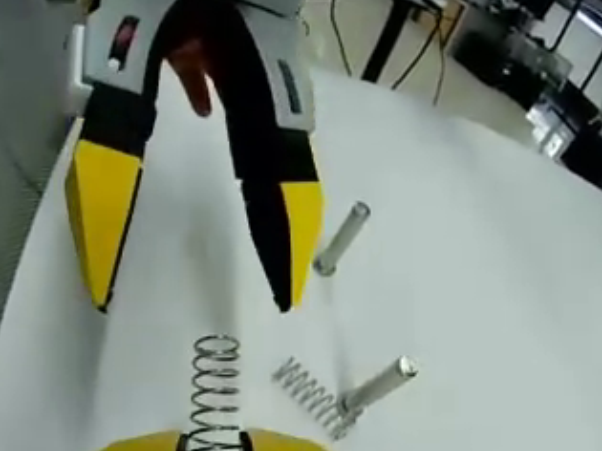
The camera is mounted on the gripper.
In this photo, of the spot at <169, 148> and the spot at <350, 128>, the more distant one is the spot at <350, 128>.
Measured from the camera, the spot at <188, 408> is seven inches away.
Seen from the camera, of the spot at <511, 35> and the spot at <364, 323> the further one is the spot at <511, 35>.
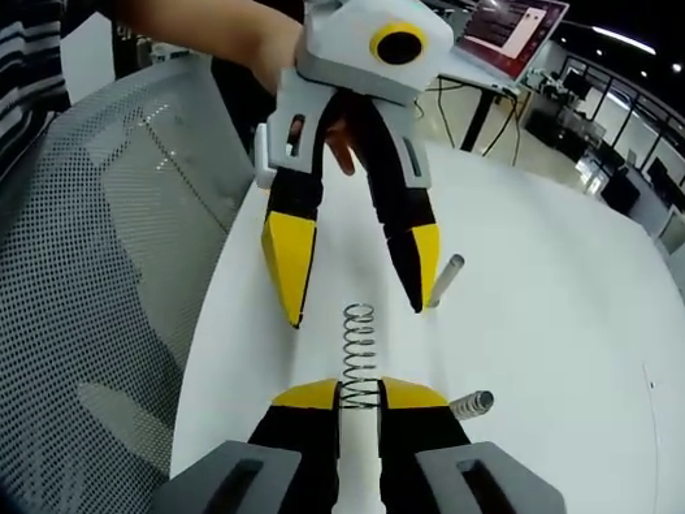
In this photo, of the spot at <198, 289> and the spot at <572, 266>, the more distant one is the spot at <572, 266>.
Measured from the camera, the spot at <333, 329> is eight inches away.
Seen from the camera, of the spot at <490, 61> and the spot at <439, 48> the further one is the spot at <490, 61>.
